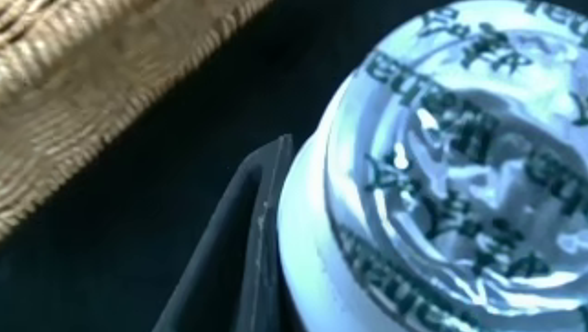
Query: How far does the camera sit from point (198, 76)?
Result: about 8.4in
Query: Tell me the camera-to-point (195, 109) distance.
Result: about 8.3in
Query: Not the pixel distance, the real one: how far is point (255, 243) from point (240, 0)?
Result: about 5.4in
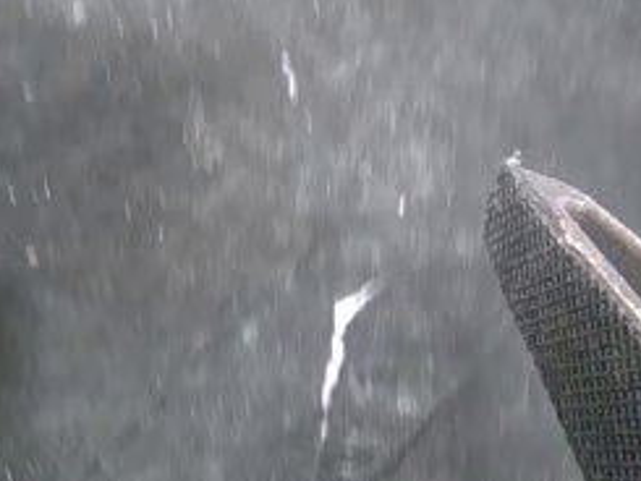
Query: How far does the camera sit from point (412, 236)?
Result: about 8.9in
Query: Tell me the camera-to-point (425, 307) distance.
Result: about 8.9in
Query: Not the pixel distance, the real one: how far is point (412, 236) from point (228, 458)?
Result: about 2.9in
